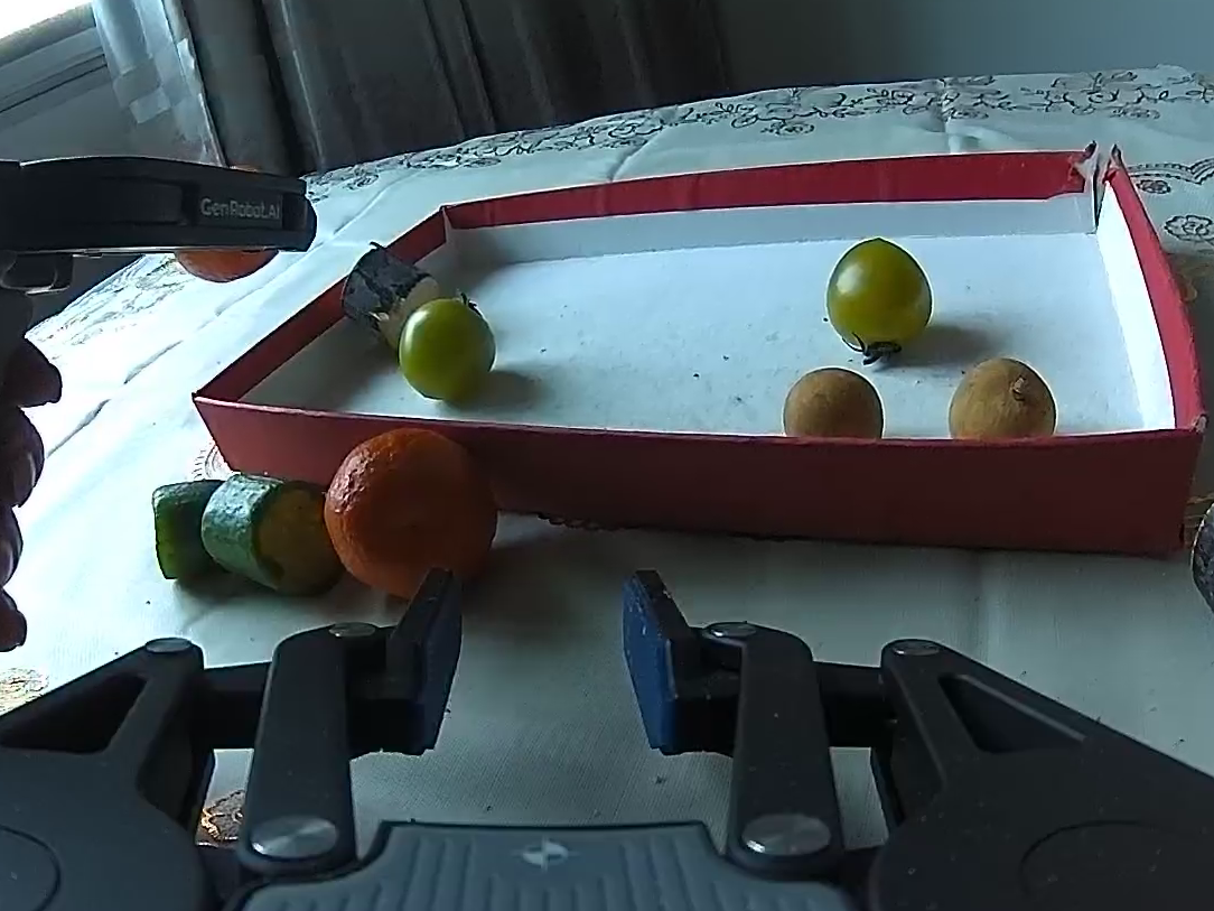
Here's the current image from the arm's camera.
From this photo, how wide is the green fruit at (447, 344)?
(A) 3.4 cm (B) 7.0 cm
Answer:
A
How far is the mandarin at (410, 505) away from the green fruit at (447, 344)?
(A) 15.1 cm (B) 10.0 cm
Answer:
B
